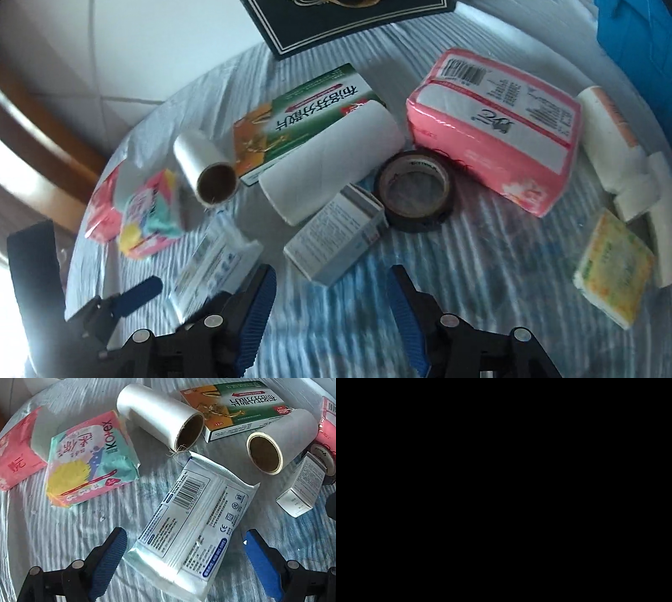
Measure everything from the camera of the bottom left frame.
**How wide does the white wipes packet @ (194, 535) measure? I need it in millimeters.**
60

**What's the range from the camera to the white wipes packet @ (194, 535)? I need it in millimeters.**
115

